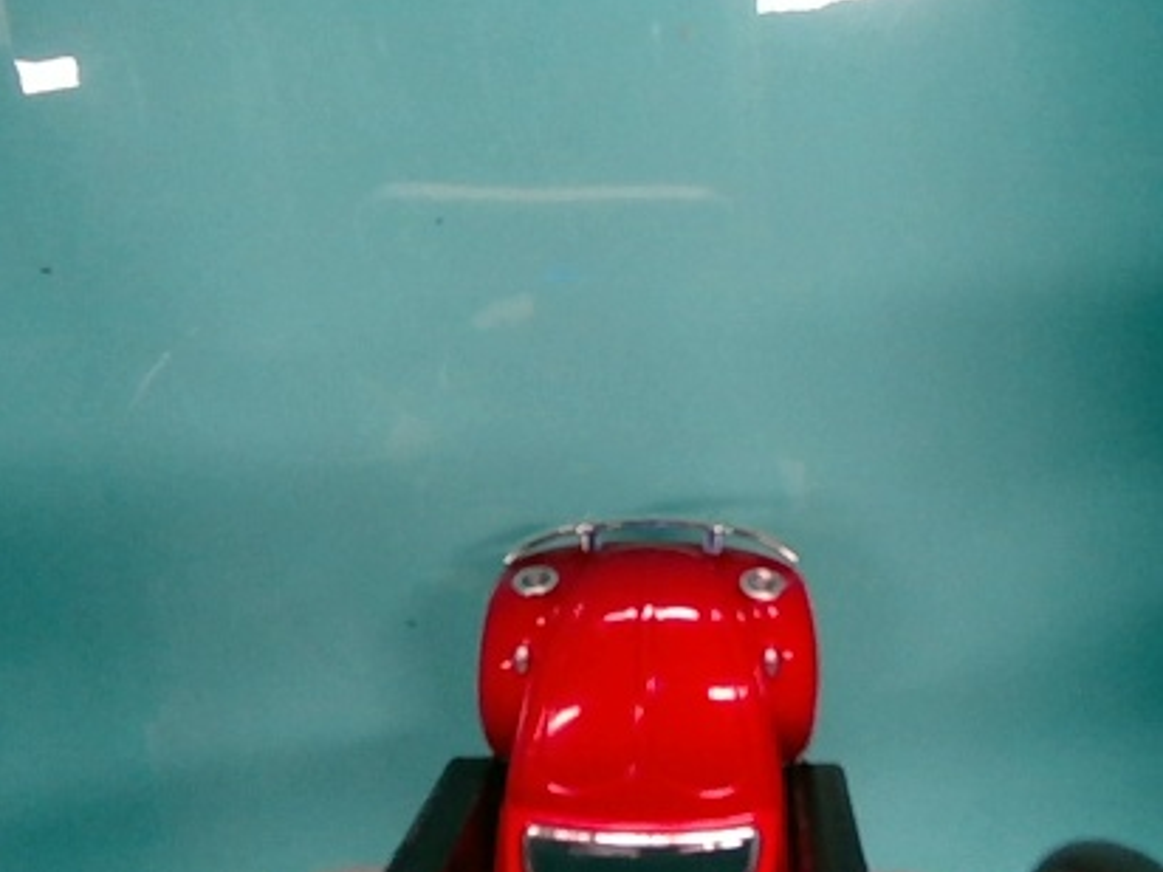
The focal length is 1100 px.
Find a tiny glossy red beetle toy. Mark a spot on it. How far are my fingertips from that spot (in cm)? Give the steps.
Where the fingertips would meet: pixel (649, 819), depth ≈ 16.4 cm
Tiny glossy red beetle toy: pixel (647, 684), depth ≈ 13.3 cm
Forward = object depth − fingertip depth = 13.3 − 16.4 = -3.1 cm
Right of the fingertips ≈ 0.2 cm
Down from the fingertips ≈ -2.8 cm
Distance = √(forward² + right² + down²) = √((-3.1)² + 0.2² + (-2.8)²) = 4.2 cm
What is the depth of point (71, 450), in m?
0.164
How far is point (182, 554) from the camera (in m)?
0.169
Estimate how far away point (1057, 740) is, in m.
0.197
